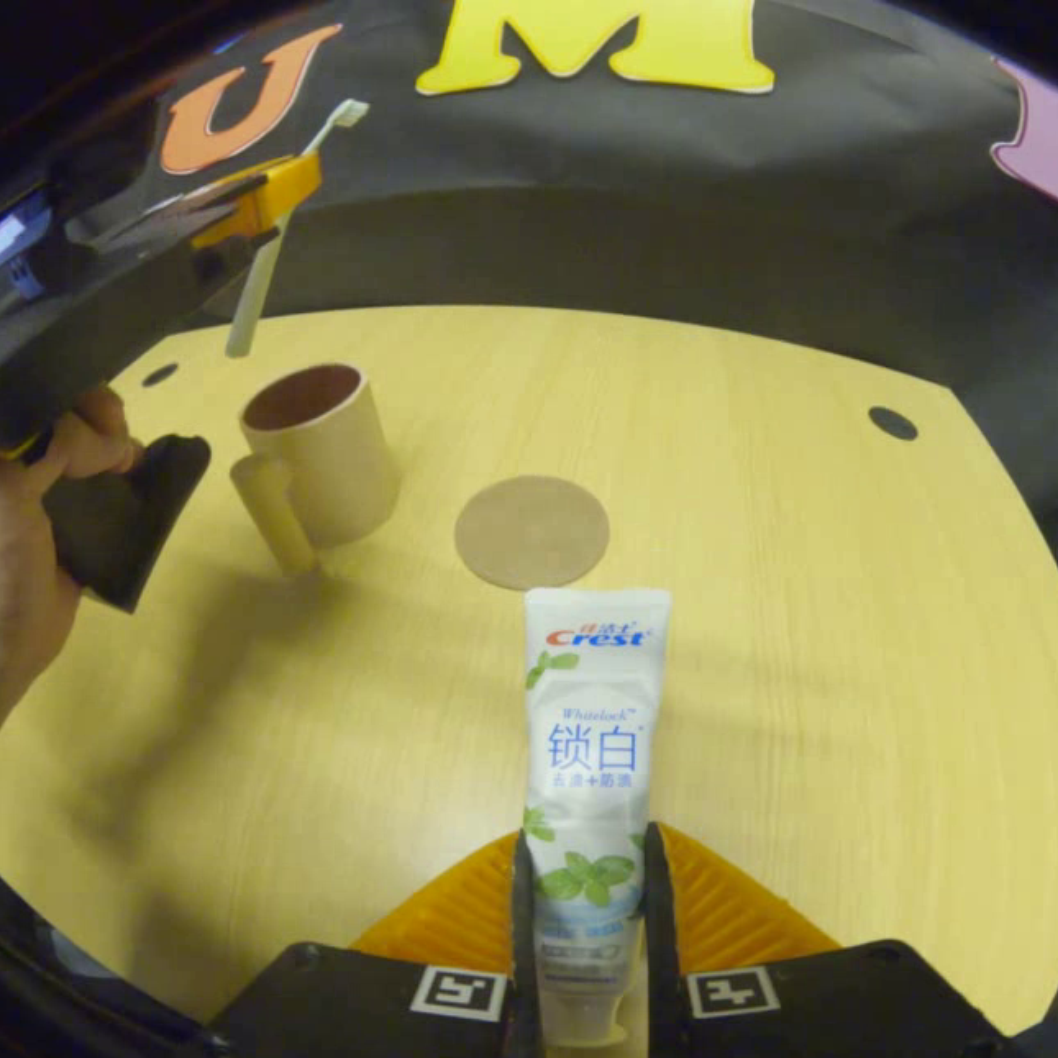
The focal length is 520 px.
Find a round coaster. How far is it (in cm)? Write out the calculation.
Pixel: (535, 527)
Endpoints: (455, 533), (607, 533)
Size in the image = 607 - 455 = 152 px
Physical size ≈ 9.1 cm
Distance = focal length * physical size / size in the image = 520 * 9.1 / 152 = 31.1 cm
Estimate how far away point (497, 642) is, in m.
0.260
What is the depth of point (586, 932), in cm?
10.9
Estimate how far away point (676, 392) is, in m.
0.403
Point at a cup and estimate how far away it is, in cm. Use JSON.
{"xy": [315, 481], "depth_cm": 24.5}
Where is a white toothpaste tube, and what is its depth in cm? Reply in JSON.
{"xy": [592, 629], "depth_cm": 15.4}
